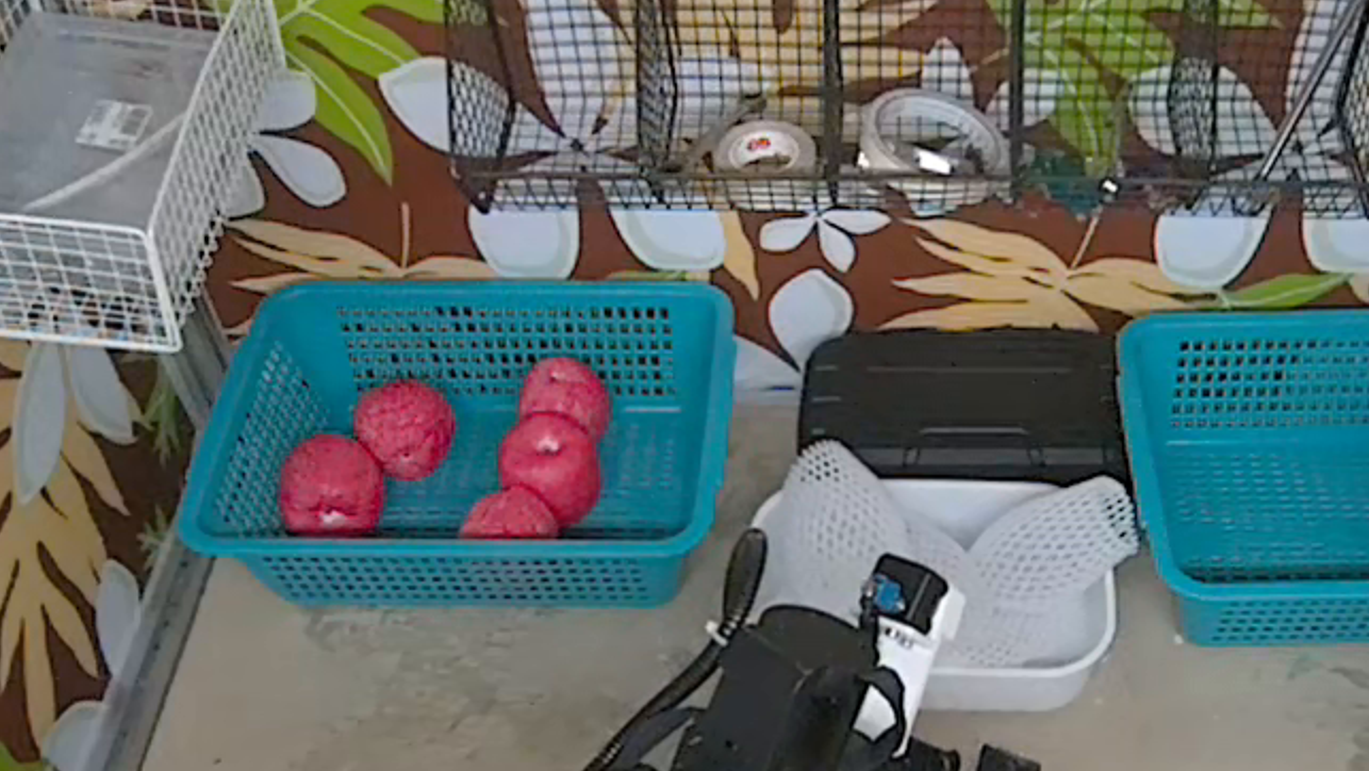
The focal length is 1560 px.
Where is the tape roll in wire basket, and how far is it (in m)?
(748, 145), 0.978 m
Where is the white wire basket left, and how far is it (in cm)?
(39, 139), 86.6 cm
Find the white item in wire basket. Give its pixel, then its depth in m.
(897, 122), 1.008 m
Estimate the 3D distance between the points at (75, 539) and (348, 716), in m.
0.225
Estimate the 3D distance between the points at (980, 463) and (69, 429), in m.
0.623
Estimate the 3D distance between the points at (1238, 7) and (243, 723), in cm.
79.7
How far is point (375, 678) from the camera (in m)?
1.069
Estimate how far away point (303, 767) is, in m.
1.026
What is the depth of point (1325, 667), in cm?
107.0
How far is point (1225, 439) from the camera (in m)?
1.203
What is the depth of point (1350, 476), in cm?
118.2
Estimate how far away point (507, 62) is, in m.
0.997
